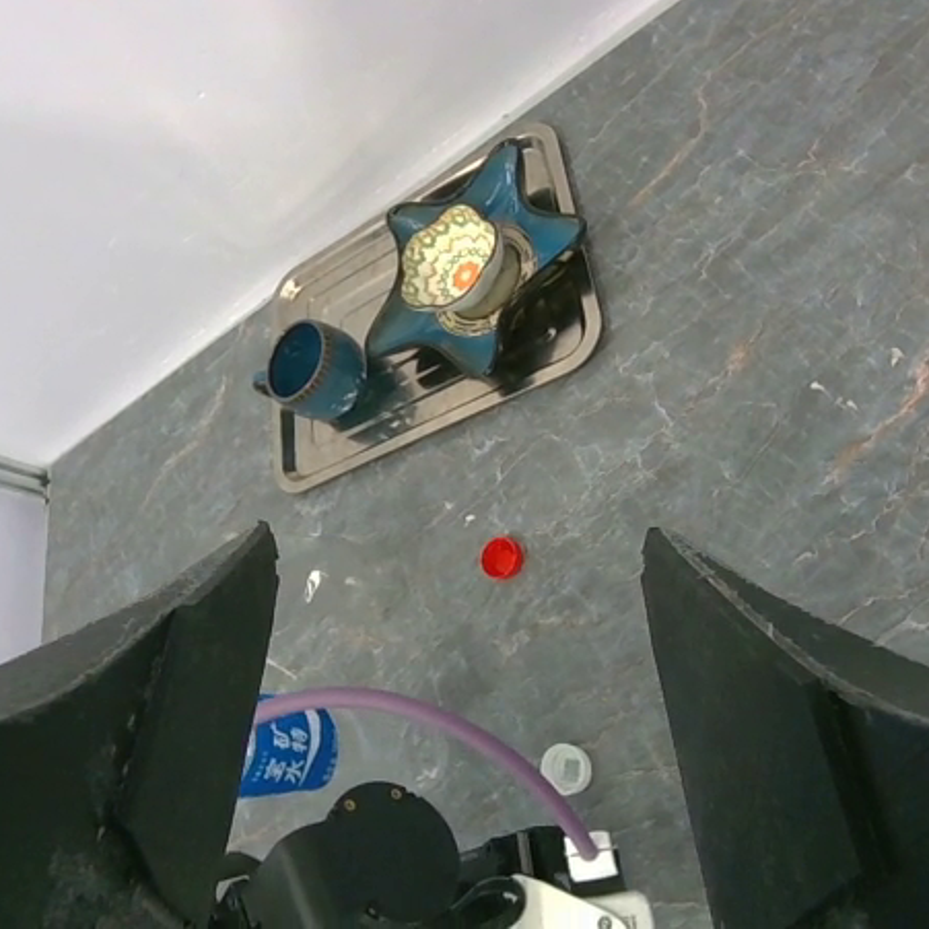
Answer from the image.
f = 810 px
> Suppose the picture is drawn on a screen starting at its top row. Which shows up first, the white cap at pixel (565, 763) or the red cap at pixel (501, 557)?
the red cap
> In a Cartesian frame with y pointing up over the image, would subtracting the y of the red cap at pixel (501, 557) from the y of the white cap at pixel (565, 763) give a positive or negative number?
negative
